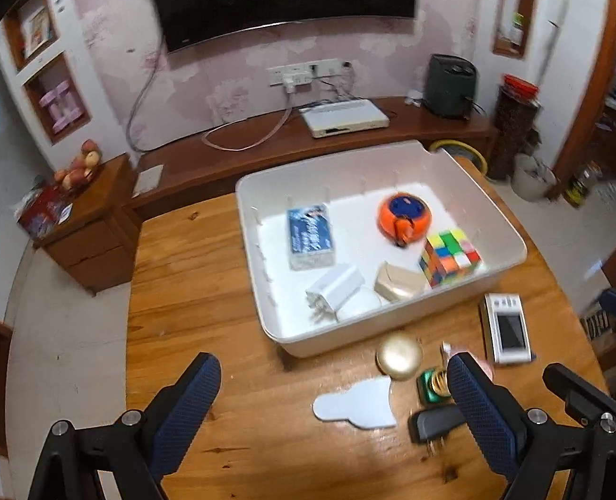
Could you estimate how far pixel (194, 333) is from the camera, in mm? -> 341
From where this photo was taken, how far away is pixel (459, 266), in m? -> 0.298
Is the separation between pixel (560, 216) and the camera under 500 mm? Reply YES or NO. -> NO.
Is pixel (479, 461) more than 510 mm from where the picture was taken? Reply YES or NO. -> NO.
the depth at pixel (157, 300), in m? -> 0.377
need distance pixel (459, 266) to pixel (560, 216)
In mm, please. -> 1588
